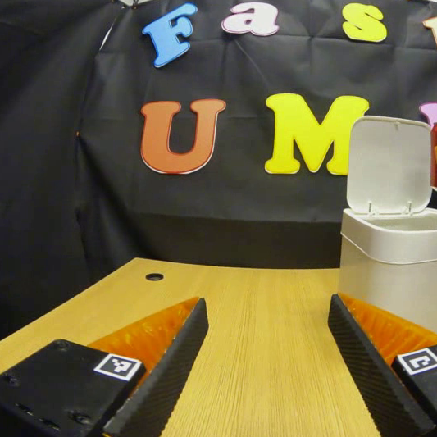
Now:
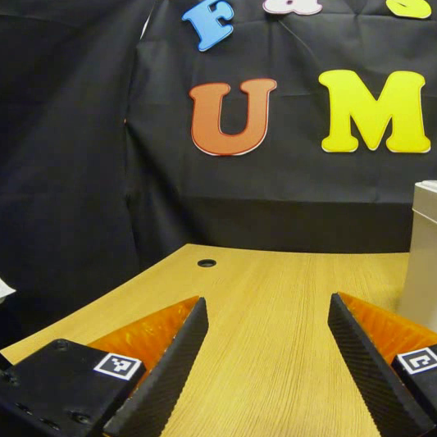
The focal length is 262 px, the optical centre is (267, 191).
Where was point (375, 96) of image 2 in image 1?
[319, 120]
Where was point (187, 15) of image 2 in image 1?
[147, 29]
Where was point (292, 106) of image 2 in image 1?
[239, 128]
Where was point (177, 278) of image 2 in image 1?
[127, 291]
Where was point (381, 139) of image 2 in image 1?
[322, 162]
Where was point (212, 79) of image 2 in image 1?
[164, 97]
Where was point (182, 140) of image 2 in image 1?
[132, 156]
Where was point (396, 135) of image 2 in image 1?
[336, 158]
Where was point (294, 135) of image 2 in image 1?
[239, 156]
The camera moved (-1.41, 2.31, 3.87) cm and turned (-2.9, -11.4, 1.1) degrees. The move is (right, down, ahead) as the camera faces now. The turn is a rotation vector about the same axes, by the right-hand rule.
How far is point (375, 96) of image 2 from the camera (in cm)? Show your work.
In image 1: (319, 120)
Lens distortion: too large to triangulate
Estimated depth ~ 71.0 cm
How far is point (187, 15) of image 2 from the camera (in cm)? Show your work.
In image 1: (147, 29)
Lens distortion: too large to triangulate
Estimated depth ~ 79.5 cm
